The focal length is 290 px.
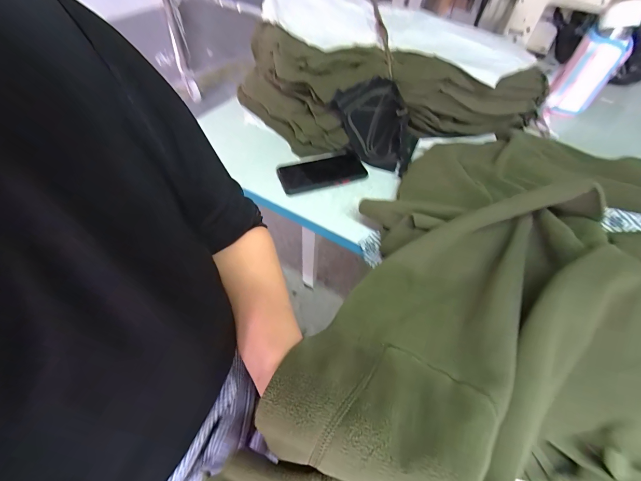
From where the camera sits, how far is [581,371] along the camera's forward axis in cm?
25.6

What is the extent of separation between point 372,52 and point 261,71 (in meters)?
0.26

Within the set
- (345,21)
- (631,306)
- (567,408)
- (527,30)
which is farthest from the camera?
(527,30)

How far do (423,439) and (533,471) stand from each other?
209 millimetres

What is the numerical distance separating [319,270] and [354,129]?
87.4 cm

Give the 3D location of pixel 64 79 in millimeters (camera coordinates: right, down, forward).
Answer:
(-142, -89, 161)

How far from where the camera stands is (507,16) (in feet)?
3.33

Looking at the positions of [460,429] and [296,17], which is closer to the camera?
[460,429]

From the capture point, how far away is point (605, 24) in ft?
2.08

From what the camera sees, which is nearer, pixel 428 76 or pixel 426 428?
pixel 426 428

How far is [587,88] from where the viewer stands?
681mm

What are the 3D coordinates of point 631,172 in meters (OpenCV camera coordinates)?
(0.490, -0.107, 0.456)

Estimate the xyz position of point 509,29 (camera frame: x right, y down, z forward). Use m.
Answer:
(0.705, -0.791, 1.086)

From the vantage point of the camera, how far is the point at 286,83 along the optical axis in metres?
0.58

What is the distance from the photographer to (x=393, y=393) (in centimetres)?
21.4

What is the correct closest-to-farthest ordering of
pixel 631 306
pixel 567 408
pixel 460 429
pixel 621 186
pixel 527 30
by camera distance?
pixel 460 429
pixel 631 306
pixel 567 408
pixel 621 186
pixel 527 30

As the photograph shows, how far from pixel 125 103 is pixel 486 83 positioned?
60.8 centimetres

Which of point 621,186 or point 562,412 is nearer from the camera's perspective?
point 562,412

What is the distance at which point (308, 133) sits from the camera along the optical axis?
0.58m

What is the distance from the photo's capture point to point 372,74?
0.52m

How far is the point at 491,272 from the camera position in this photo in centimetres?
30.7

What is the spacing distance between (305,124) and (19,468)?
0.56 m

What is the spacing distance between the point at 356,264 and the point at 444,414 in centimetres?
109.3
